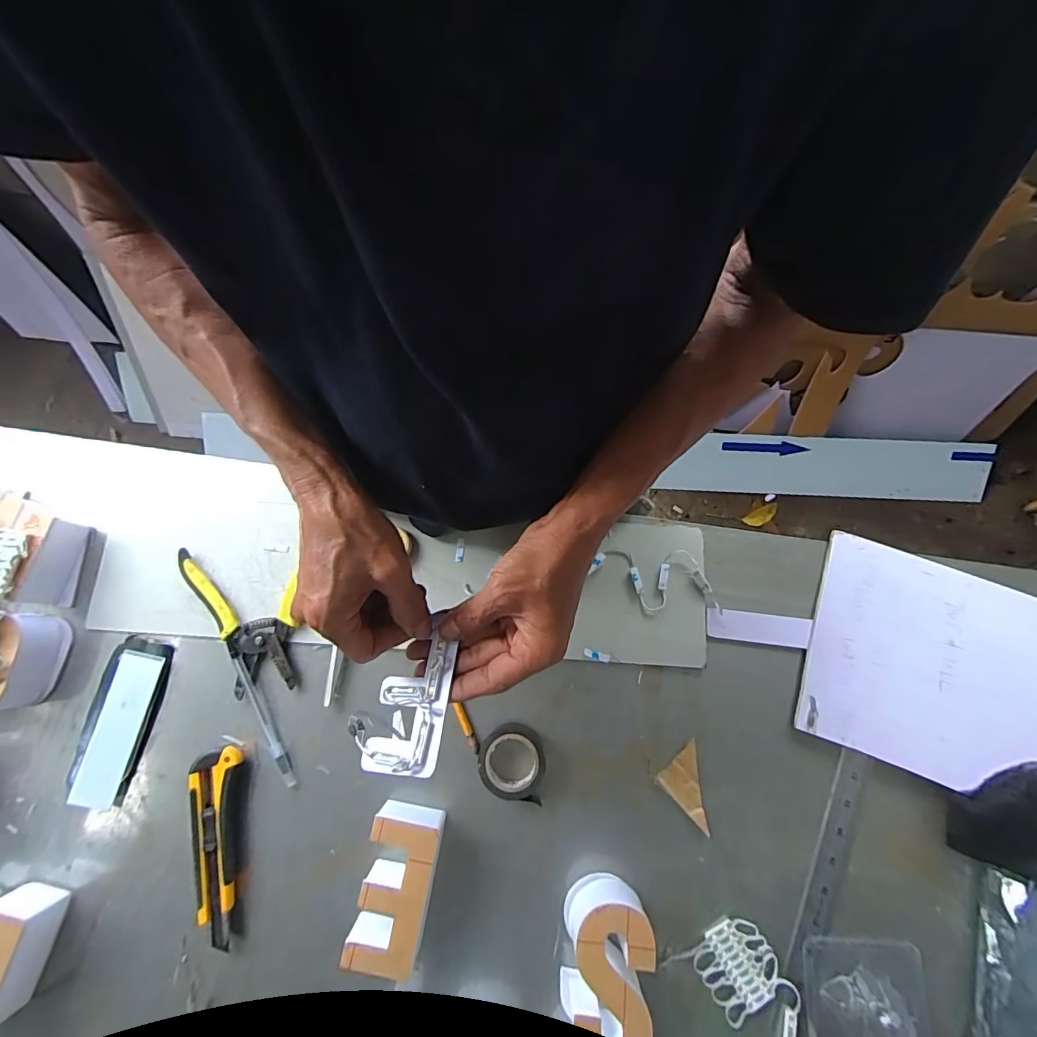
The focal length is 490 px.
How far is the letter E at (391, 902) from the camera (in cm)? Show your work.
Edge pixels: (415, 805), (374, 977)
Physical span across the line of sight ≈ 15.0 cm
Span in the image = √((415 − 374)² + (977 − 805)²) = 177 px
Distance = focal length × physical span / span in the image = 490 × 15.0 / 177 = 41.5 cm
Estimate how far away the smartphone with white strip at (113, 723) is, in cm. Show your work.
Edge pixels: (150, 637), (88, 810)
Physical span across the line of sight ≈ 17.2 cm
Span in the image = √((150 − 88)² + (810 − 637)²) = 184 px
Distance = focal length × physical span / span in the image = 490 × 17.2 / 184 = 45.8 cm
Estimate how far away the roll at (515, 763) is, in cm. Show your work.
Edge pixels: (511, 722), (511, 801)
Physical span across the line of sight ≈ 7.2 cm
Span in the image = 801 − 722 = 79 px
Distance = focal length × physical span / span in the image = 490 × 7.2 / 79 = 44.7 cm
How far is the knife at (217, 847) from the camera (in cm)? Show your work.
Edge pixels: (228, 743), (216, 949)
Physical span across the line of sight ≈ 18.3 cm
Span in the image = √((228 − 216)² + (949 − 743)²) = 206 px
Distance = focal length × physical span / span in the image = 490 × 18.3 / 206 = 43.5 cm
